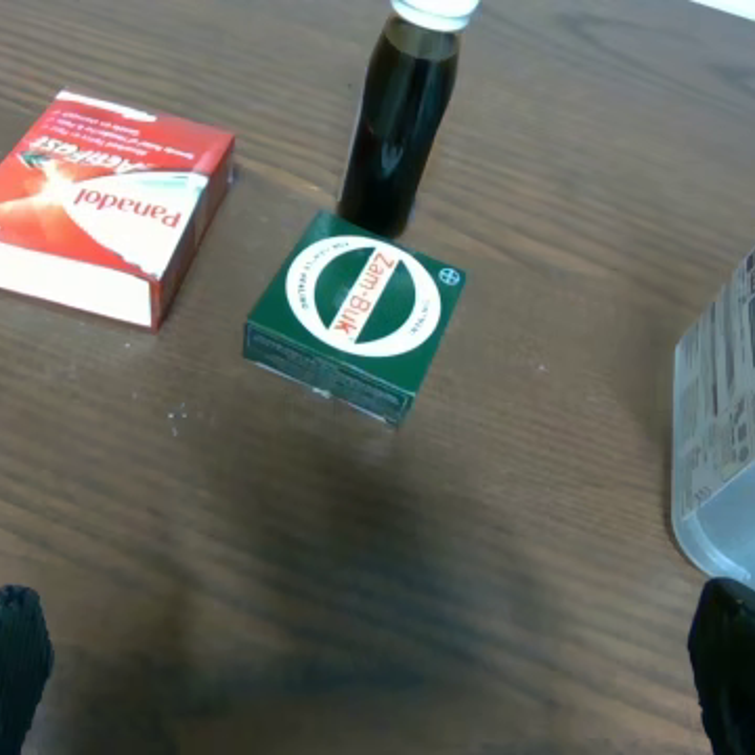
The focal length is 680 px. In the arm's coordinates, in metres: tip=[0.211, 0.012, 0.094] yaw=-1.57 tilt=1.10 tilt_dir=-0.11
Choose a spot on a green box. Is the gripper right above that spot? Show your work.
Green box: pixel (351, 315)
Going straight down, the gripper lands at: (267, 738)
Error right in the image ≈ 0.016 m
Error up in the image ≈ 0.128 m
Image right, in the arm's axes = (cos(yaw), sin(yaw)) = (cos(-1.57), sin(-1.57)) = (0.001, -1.000)
Image up, in the arm's axes = (-sin(yaw), cos(yaw)) = (1.000, 0.001)
Move = error right × image right + error up × image up = 0.016 × (0.001, -1.000) + 0.128 × (1.000, 0.001) = (0.128, -0.016) m
Target = tip + move = (0.211, 0.012) + (0.128, -0.016) = (0.339, -0.004) m
Length of the move = √(0.128² + (-0.016)²) = 0.129 m
Lined up (within 0.02 m)? 0.129 ≥ 0.02, so no
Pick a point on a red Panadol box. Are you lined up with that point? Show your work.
Red Panadol box: pixel (84, 219)
Going straight down, the gripper lands at: (267, 738)
Error right in the image ≈ -0.078 m
Error up in the image ≈ 0.153 m
Image right, in the arm's axes = (cos(yaw), sin(yaw)) = (cos(-1.57), sin(-1.57)) = (0.001, -1.000)
Image up, in the arm's axes = (-sin(yaw), cos(yaw)) = (1.000, 0.001)
Move = error right × image right + error up × image up = -0.078 × (0.001, -1.000) + 0.153 × (1.000, 0.001) = (0.153, 0.078) m
Target = tip + move = (0.211, 0.012) + (0.153, 0.078) = (0.364, 0.090) m
Length of the move = √(0.153² + 0.078²) = 0.172 m
Lined up (within 0.02 m)? 0.172 ≥ 0.02, so no
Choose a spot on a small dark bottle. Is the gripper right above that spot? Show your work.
Small dark bottle: pixel (412, 72)
Going straight down, the gripper lands at: (267, 738)
Error right in the image ≈ 0.026 m
Error up in the image ≈ 0.197 m
Image right, in the arm's axes = (cos(yaw), sin(yaw)) = (cos(-1.57), sin(-1.57)) = (0.001, -1.000)
Image up, in the arm's axes = (-sin(yaw), cos(yaw)) = (1.000, 0.001)
Move = error right × image right + error up × image up = 0.026 × (0.001, -1.000) + 0.197 × (1.000, 0.001) = (0.197, -0.026) m
Target = tip + move = (0.211, 0.012) + (0.197, -0.026) = (0.408, -0.014) m
Length of the move = √(0.197² + (-0.026)²) = 0.199 m
Lined up (within 0.02 m)? 0.199 ≥ 0.02, so no
